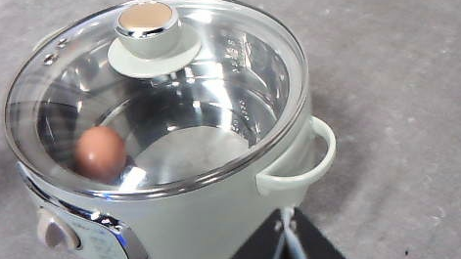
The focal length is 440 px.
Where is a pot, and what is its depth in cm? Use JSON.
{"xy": [191, 84], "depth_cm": 45.2}
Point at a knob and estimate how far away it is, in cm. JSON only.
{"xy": [54, 231], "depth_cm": 31.9}
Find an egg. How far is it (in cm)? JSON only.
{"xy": [99, 150], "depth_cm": 37.8}
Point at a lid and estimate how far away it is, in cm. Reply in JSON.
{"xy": [160, 94], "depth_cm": 45.1}
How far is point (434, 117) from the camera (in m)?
0.505
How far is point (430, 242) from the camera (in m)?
0.402
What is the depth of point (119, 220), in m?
0.303
